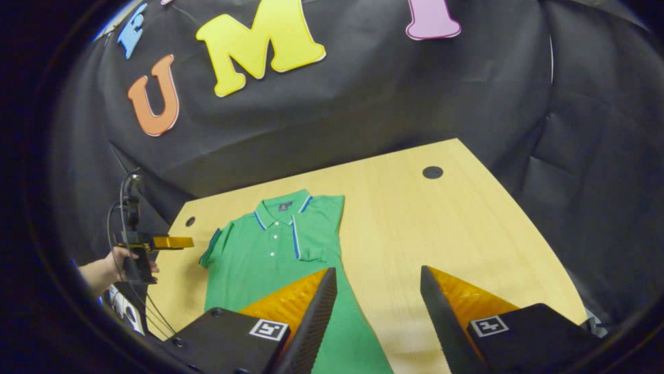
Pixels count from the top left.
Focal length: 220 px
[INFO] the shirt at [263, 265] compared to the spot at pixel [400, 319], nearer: The spot at pixel [400, 319]
